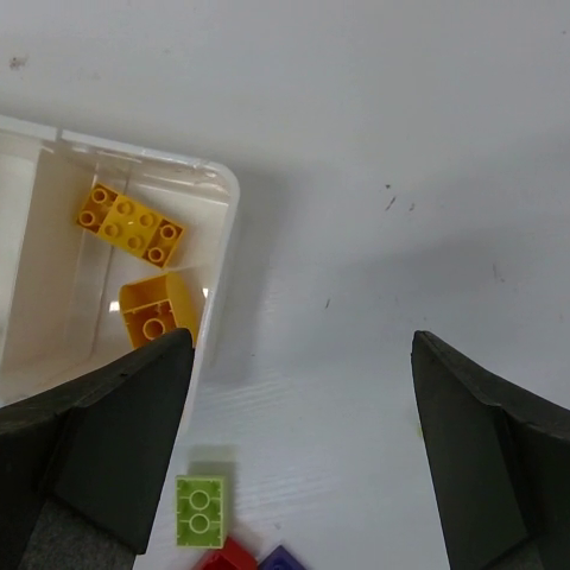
Prompt: The lime green lego located at <201, 495> sideways from the fingers: how far?
(A) left by 2.8 inches (B) right by 2.8 inches
Response: A

Prompt: remaining TCP advance to the lime green lego located at <201, 495>?
Response: 0.3 inches

